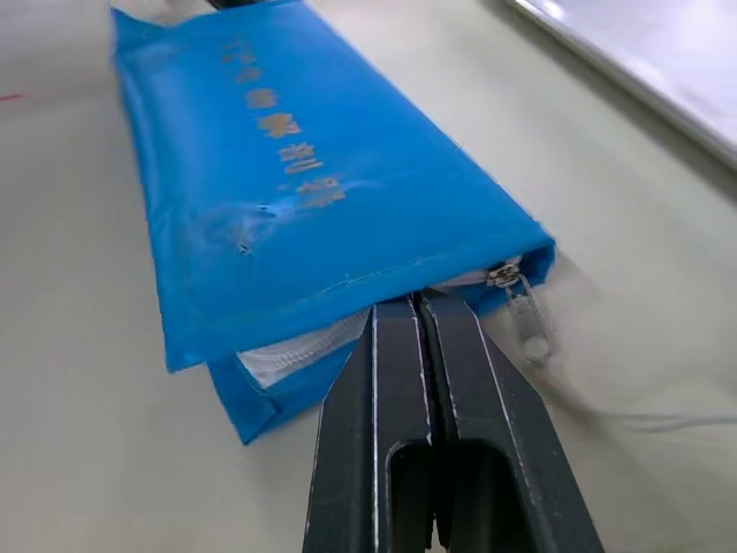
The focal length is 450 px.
Distance of point <662, 328> from the lens?
Options: 2.0 inches | 3.0 inches | 4.4 inches | 1.4 inches
4.4 inches

Where along the depth axis is point <691, 366>, counting from the camera?
Options: 2.3 inches | 4.2 inches
4.2 inches

Compute the depth difference, point <585, 125> minus point <336, 195>.
Options: 2.9 inches | 2.0 inches
2.0 inches

